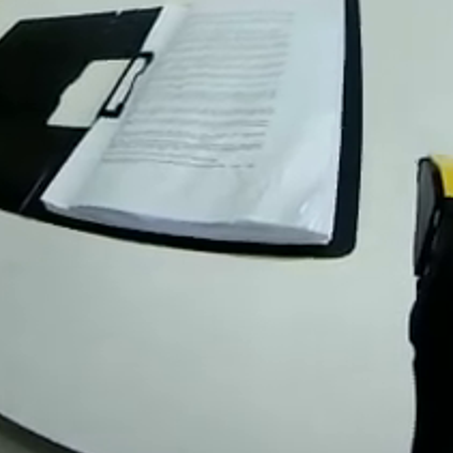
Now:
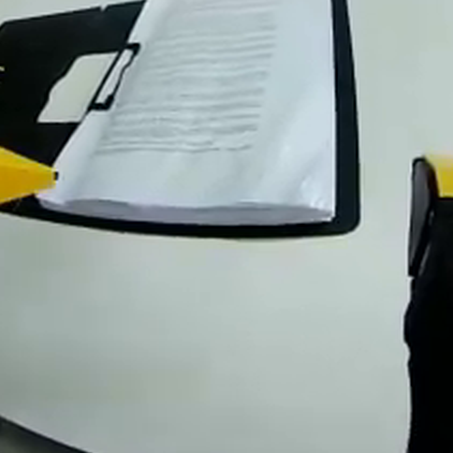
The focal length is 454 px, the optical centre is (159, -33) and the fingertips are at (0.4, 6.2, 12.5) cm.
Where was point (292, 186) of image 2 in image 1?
[292, 208]
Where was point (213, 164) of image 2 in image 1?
[217, 180]
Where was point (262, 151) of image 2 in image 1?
[266, 171]
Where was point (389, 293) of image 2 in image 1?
[388, 310]
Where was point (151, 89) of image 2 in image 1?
[161, 100]
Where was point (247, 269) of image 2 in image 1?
[248, 283]
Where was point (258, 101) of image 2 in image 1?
[265, 120]
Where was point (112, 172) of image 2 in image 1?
[118, 181]
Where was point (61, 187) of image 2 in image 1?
[66, 193]
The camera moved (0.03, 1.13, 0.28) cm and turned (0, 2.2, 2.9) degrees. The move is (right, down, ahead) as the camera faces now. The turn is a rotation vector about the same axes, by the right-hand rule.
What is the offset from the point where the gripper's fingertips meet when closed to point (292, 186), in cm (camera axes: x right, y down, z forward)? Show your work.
In image 1: (292, 208)
Lens distortion: too large to triangulate
Depth by eye ≈ 24.3 cm
Right of the camera ≈ 8.1 cm
Down from the camera ≈ 13.2 cm
From the fingertips = (right, down, depth) − fingertips = (8.1, 13.2, 24.3) − (0.4, 6.2, 12.5) = (7.7, 7.0, 11.8) cm
Between the fingers? no
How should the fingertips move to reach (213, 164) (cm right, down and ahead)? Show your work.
In image 1: (217, 180)
Lens distortion: too large to triangulate
Depth by eye ≈ 28.4 cm
Right of the camera ≈ 3.7 cm
Down from the camera ≈ 13.3 cm
From the fingertips = (right, down, depth) − fingertips = (3.7, 13.3, 28.4) − (0.4, 6.2, 12.5) = (3.3, 7.1, 15.9) cm
Between the fingers? no
